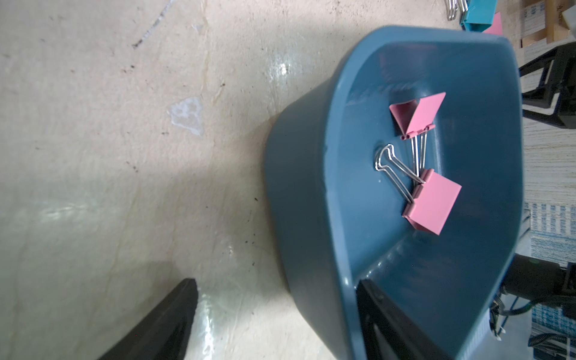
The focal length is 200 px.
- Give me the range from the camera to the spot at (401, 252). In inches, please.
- 7.1 in.
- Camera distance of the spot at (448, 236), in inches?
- 7.6 in.
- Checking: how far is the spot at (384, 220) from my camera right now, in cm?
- 17.3 cm.
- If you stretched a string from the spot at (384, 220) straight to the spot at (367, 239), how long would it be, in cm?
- 2.6 cm.
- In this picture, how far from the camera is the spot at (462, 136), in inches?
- 8.1 in.
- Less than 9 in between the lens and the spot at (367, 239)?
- Yes.
